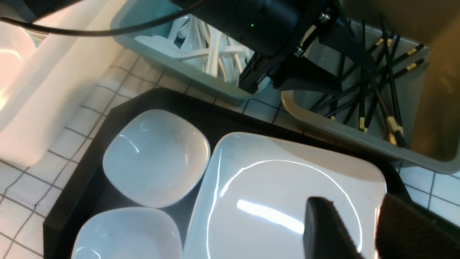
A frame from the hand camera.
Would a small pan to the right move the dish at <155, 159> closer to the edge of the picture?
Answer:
yes
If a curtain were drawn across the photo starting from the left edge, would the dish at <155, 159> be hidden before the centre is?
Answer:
yes
